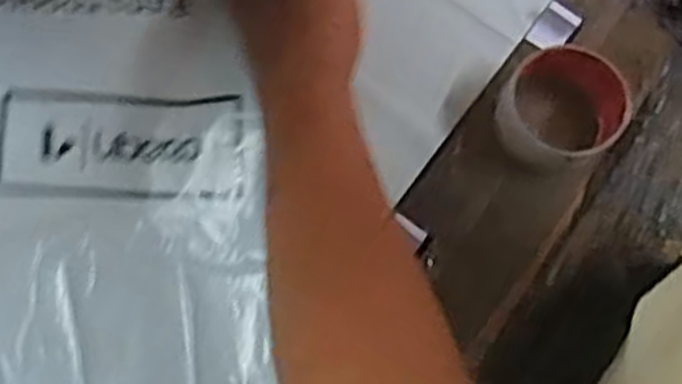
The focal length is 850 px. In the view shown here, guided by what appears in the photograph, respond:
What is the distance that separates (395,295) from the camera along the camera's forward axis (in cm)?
39.3

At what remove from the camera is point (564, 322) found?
2.012ft

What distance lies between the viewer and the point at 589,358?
60.5cm

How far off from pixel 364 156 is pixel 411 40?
22.0 cm

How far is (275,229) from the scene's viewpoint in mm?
429

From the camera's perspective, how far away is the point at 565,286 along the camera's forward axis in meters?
0.621

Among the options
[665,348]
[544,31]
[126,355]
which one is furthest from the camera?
[544,31]

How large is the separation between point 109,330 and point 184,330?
52 mm

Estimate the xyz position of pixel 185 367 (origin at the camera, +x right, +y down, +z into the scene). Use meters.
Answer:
(-0.108, 0.120, 0.578)

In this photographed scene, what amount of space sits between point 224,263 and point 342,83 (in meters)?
0.167

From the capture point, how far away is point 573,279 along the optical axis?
2.040 ft

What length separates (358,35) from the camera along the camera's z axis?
0.512 m

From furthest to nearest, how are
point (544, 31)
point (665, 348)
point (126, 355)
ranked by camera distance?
point (544, 31), point (126, 355), point (665, 348)

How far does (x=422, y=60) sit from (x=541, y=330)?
8.52 inches

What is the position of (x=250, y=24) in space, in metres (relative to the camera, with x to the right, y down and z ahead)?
(-0.055, -0.101, 0.503)

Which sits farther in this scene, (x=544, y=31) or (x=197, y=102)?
(x=544, y=31)

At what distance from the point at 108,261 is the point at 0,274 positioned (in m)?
0.075

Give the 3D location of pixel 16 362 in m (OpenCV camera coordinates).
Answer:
(-0.223, 0.117, 0.568)

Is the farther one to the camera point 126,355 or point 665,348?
point 126,355

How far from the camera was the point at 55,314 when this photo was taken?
57.7 centimetres

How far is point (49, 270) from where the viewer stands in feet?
1.907

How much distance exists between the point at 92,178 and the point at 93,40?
0.100 m
